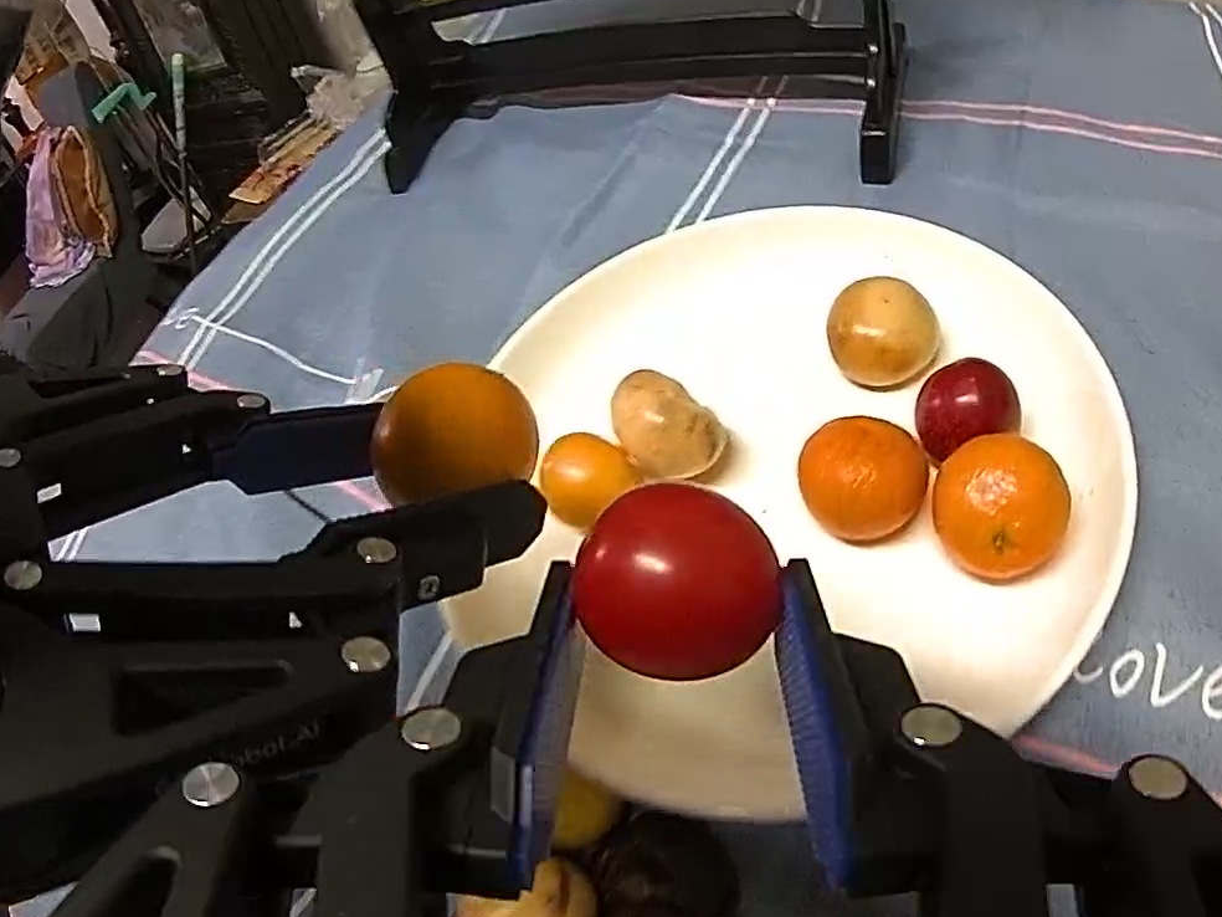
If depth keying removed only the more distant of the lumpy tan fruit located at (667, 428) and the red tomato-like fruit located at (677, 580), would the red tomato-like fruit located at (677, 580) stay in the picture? yes
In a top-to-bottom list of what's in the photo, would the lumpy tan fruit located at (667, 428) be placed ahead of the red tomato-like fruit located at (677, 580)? yes
